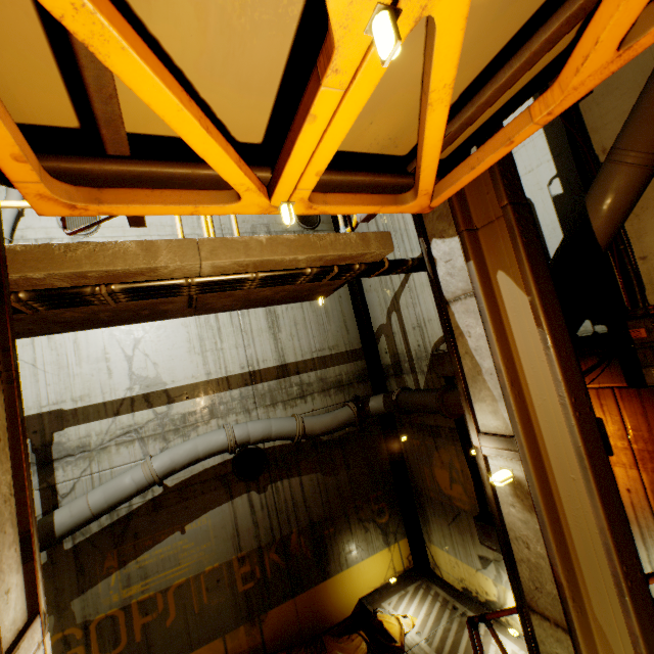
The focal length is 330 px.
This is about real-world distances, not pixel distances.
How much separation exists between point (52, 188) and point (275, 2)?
1.22 meters

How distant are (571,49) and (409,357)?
271 inches

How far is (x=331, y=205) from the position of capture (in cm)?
213

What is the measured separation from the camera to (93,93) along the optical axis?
120cm

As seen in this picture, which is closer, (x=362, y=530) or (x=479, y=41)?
(x=479, y=41)

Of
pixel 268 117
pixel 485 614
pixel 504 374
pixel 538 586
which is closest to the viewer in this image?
pixel 268 117

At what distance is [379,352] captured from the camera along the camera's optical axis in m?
9.39

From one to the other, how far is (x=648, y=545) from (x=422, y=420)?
4.28m

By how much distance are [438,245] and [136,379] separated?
7035mm

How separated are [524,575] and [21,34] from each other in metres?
4.87

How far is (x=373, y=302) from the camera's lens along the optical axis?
9.29m

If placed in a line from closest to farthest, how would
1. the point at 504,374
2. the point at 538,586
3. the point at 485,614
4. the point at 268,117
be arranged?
1. the point at 268,117
2. the point at 504,374
3. the point at 538,586
4. the point at 485,614

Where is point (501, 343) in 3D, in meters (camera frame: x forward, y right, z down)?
(2.74, 1.46, 0.14)

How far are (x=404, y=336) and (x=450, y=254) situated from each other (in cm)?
513

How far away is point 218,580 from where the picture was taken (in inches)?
285

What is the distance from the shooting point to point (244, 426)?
275 inches

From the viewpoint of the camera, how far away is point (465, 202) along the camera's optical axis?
2.92 m

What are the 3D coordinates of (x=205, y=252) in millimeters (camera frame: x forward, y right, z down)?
(2744, -1016, -622)

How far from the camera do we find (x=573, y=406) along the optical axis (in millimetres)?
2281

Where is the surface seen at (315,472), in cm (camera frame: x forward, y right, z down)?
(852, -31, 380)

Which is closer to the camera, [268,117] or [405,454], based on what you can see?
[268,117]

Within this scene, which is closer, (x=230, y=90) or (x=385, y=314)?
(x=230, y=90)

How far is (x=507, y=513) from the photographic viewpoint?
315 cm
